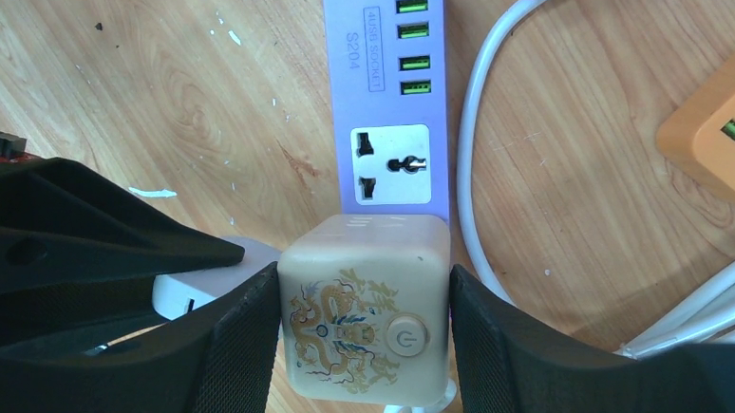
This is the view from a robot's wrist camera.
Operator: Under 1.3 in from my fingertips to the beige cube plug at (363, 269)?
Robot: yes
